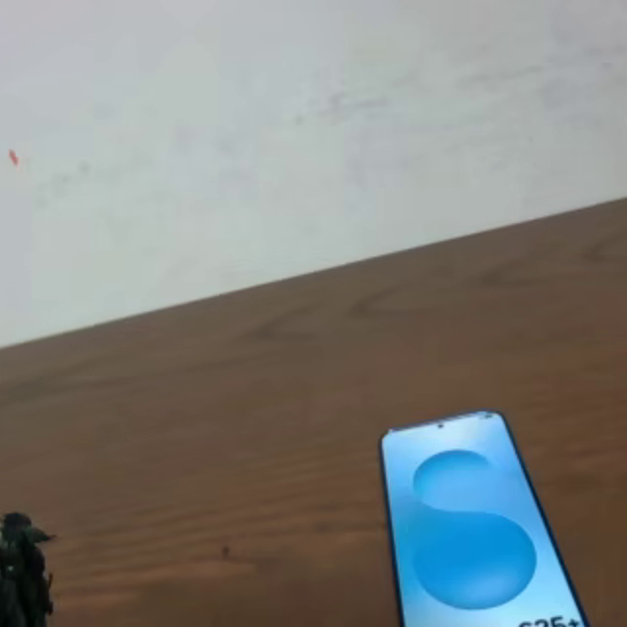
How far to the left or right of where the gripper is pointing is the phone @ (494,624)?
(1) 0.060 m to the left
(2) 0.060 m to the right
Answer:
2
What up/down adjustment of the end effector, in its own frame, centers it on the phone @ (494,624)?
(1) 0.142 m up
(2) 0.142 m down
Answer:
2
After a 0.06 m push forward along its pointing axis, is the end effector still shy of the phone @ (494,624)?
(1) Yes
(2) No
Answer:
1
